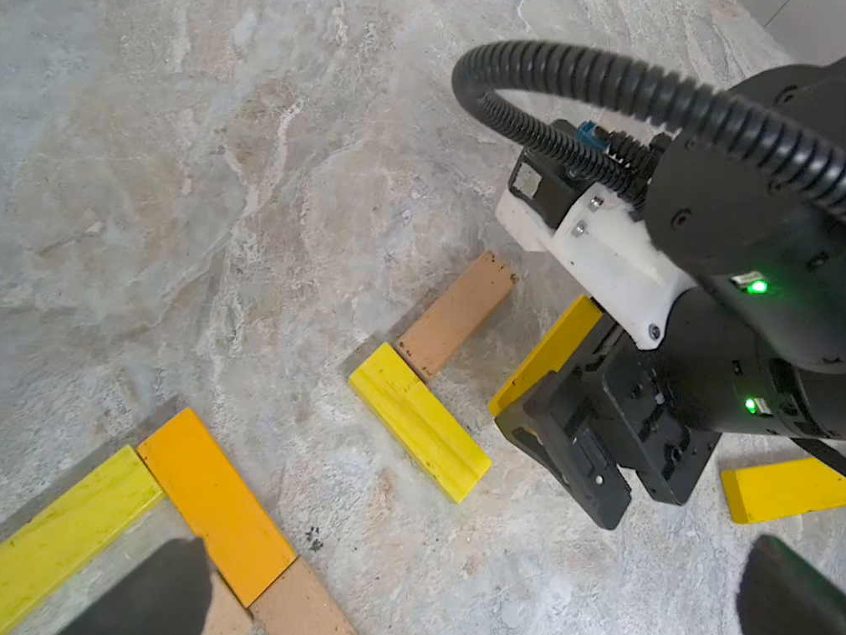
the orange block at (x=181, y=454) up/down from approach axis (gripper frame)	down 12.4 cm
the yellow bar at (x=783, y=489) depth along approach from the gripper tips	18.7 cm
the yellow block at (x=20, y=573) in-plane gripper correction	left 19.6 cm / down 14.3 cm
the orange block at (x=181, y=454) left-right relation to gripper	left
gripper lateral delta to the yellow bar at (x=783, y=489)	right 19.8 cm
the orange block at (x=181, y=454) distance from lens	27.3 cm
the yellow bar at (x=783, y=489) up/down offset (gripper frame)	down 20.7 cm
